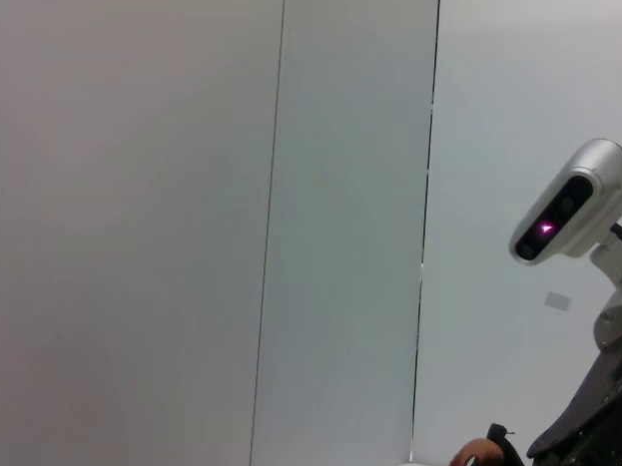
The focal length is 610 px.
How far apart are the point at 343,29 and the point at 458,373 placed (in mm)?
519

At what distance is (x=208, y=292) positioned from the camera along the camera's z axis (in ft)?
1.71

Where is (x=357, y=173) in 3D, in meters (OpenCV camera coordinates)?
(0.058, -0.074, 0.748)

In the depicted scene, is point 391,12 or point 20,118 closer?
point 20,118

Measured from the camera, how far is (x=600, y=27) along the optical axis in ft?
2.71

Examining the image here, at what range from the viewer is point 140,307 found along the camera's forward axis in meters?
0.46

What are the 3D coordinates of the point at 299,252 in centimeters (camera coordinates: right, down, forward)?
(-1.3, 2.1, 64.2)

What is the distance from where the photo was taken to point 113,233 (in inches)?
17.14

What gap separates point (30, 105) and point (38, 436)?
0.21m

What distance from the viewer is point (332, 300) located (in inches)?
27.91

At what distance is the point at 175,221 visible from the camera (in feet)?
1.59

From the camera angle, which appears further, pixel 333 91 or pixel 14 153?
pixel 333 91

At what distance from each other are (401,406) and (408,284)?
178 mm

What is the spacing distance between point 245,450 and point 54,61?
381 mm

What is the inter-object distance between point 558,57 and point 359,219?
0.37 m

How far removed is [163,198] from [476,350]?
0.59 m

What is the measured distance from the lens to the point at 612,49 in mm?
819

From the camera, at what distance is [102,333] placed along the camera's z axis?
0.43m

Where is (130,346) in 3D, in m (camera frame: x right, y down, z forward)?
(-0.134, 0.085, 0.453)

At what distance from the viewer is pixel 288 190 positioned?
0.62 meters

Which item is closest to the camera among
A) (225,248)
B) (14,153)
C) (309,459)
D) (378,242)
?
(14,153)

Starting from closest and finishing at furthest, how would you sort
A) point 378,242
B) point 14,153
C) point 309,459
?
point 14,153, point 309,459, point 378,242

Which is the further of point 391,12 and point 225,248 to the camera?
point 391,12
